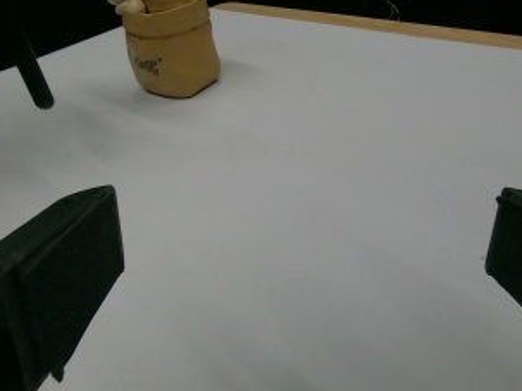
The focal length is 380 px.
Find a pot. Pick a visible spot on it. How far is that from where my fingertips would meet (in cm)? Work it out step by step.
Where the fingertips would meet: at (299, 206), depth ≈ 11.2 cm
Pot: at (171, 43), depth ≈ 31.2 cm
Ahead = object depth − fingertip depth = 31.2 − 11.2 = 20.0 cm
Right of the fingertips ≈ -9.1 cm
Down from the fingertips ≈ -12.4 cm
Straight-line distance = √(ahead² + right² + down²) = √(20.0² + (-9.1)² + (-12.4)²) = 25.2 cm
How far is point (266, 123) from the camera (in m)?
0.293
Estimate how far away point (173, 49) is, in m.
0.315
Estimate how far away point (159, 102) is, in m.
0.342
